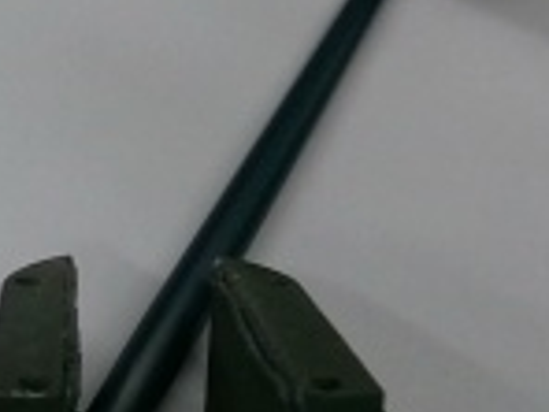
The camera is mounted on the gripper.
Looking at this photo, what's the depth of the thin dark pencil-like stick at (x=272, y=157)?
Approximately 12.8 cm.
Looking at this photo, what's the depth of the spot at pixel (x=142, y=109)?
Approximately 12.8 cm.
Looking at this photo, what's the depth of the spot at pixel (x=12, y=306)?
Approximately 7.9 cm.
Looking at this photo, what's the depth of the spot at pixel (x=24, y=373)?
Approximately 6.8 cm.
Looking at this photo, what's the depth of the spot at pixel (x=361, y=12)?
Approximately 14.5 cm.
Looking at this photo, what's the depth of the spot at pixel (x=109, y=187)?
Approximately 12.0 cm.
